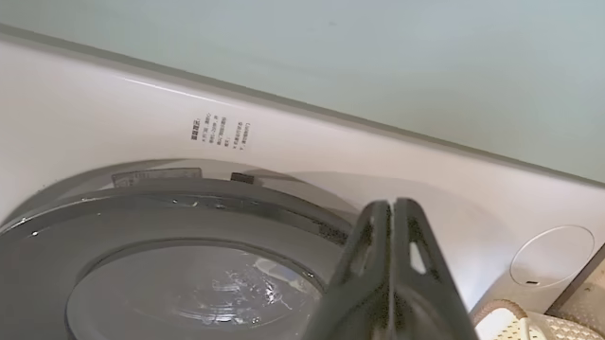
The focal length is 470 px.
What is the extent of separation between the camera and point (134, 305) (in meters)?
0.581

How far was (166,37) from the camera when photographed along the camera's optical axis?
0.366 meters

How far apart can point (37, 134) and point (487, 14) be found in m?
0.380

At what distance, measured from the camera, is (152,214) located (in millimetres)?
430

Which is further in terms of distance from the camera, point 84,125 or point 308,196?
point 308,196

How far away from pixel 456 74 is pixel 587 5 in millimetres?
125

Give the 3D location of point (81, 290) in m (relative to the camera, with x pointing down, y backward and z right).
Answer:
(0.127, -0.544, -0.230)

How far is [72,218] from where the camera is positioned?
0.426m

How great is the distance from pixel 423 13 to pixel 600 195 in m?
0.311

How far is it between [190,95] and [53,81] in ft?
0.326

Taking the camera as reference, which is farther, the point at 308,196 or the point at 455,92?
the point at 308,196

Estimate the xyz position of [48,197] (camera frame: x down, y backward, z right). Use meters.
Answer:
(0.024, -0.465, -0.225)

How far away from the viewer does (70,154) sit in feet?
1.411

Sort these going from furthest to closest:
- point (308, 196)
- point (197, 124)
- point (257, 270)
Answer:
point (257, 270), point (308, 196), point (197, 124)

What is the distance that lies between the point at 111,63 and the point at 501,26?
311 millimetres

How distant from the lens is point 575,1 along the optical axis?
34.7 centimetres

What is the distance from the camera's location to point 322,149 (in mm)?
428

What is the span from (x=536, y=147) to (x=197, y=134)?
320 millimetres

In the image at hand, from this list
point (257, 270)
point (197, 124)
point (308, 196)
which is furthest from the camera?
point (257, 270)

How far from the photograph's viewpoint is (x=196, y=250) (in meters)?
0.507

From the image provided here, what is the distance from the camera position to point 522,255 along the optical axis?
0.525m

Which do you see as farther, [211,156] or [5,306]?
[5,306]

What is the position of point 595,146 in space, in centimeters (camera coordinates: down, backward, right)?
(-2.4, -43.3, 30.1)
